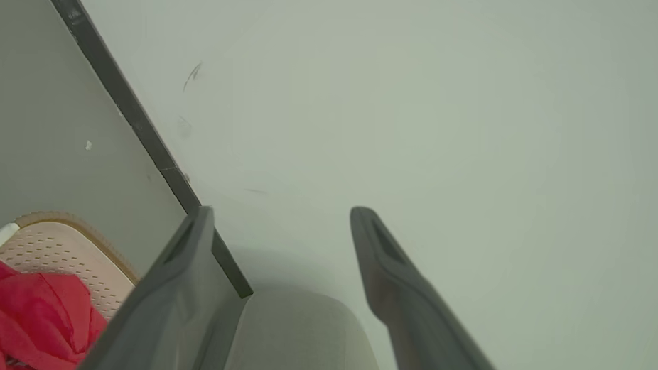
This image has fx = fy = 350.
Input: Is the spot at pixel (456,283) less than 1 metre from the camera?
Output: Yes.
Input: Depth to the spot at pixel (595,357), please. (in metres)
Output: 0.874 metres.
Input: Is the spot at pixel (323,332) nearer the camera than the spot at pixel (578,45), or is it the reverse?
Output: The spot at pixel (578,45).
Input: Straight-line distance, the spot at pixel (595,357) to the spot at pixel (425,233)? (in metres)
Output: 0.572 metres.
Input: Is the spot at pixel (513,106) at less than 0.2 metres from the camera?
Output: No.
